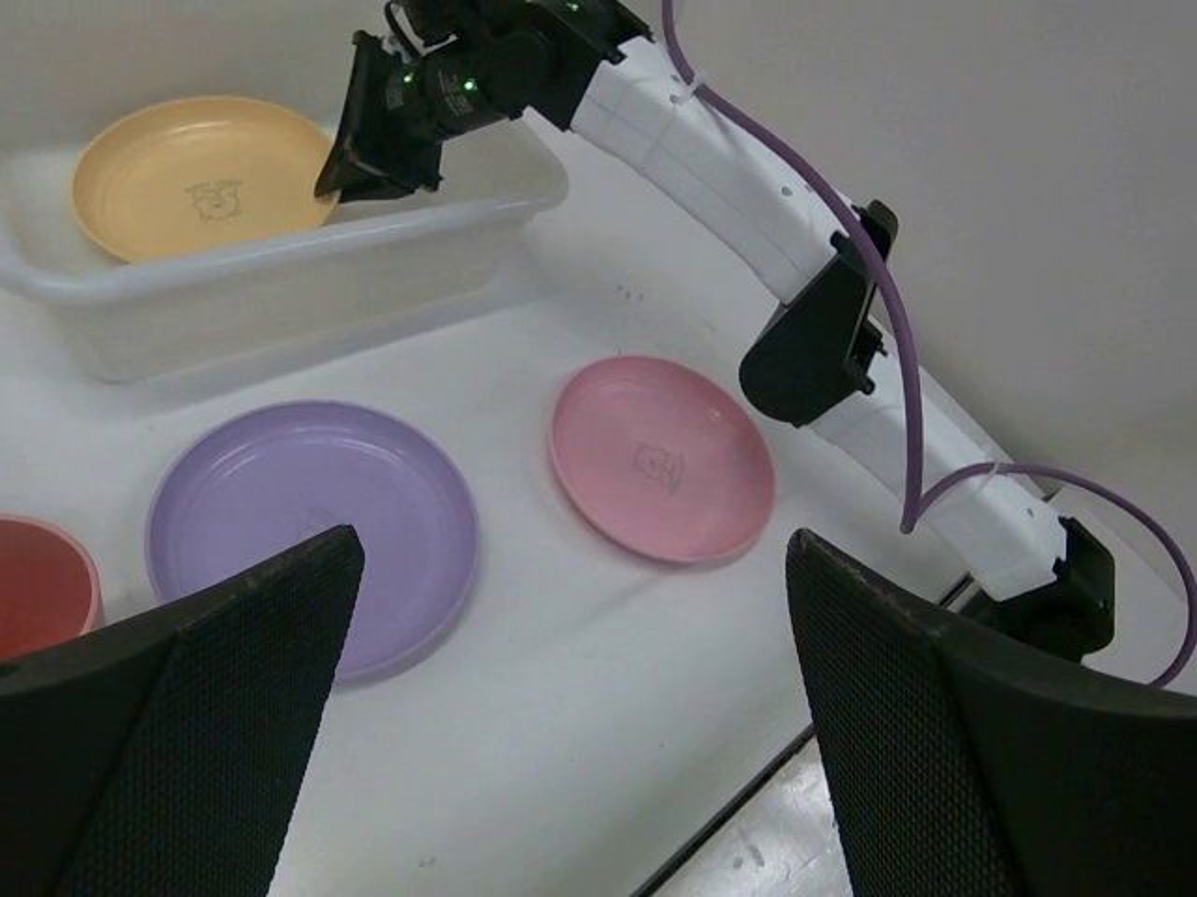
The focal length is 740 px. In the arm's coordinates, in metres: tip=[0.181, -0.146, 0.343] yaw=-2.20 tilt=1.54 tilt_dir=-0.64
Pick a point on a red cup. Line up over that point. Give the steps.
Red cup: pixel (51, 606)
Where the gripper would land: (385, 833)
Offset right in the picture ~ -0.178 m
Offset up in the picture ~ 0.073 m
Picture right, in the arm's axes = (cos(yaw), sin(yaw)) = (cos(-2.20), sin(-2.20)) = (-0.589, -0.808)
Picture up, in the arm's axes = (-sin(yaw), cos(yaw)) = (0.808, -0.589)
Move = offset right * picture right + offset up * picture up = -0.178 * (-0.589, -0.808) + 0.073 * (0.808, -0.589) = (0.164, 0.101) m
New position = tip + move = (0.181, -0.146) + (0.164, 0.101) = (0.345, -0.045) m
Length of the move = sqrt(0.164**2 + 0.101**2) = 0.193 m
Lined up already (within 0.02 m)? 0.193 >= 0.02, so no
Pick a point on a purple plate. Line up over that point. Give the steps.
Purple plate: pixel (281, 475)
Where the gripper would land: (385, 833)
Offset right in the picture ~ -0.109 m
Offset up in the picture ~ 0.210 m
Picture right, in the arm's axes = (cos(yaw), sin(yaw)) = (cos(-2.20), sin(-2.20)) = (-0.589, -0.808)
Picture up, in the arm's axes = (-sin(yaw), cos(yaw)) = (0.808, -0.589)
Move = offset right * picture right + offset up * picture up = -0.109 * (-0.589, -0.808) + 0.210 * (0.808, -0.589) = (0.234, -0.036) m
New position = tip + move = (0.181, -0.146) + (0.234, -0.036) = (0.415, -0.182) m
Length of the move = sqrt(0.234**2 + (-0.036)**2) = 0.237 m
Lined up already (within 0.02 m)? 0.237 >= 0.02, so no
